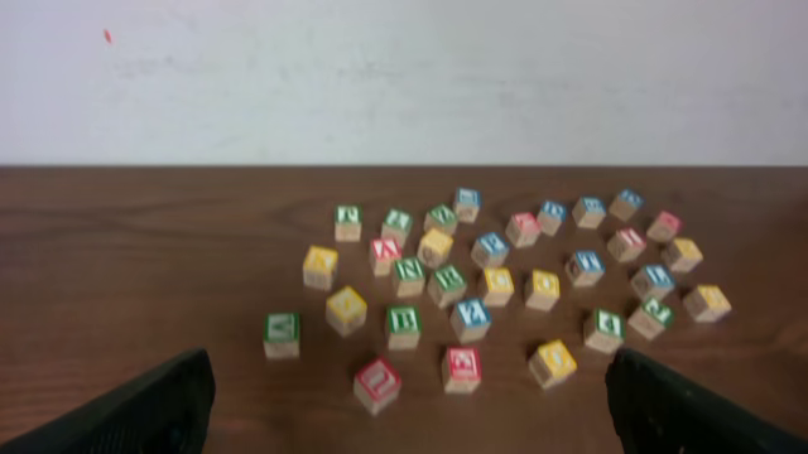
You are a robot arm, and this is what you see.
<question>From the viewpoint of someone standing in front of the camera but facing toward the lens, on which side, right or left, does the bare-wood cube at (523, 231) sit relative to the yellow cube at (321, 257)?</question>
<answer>left</answer>
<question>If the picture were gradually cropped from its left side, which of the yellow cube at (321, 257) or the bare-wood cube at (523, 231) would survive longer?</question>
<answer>the bare-wood cube</answer>
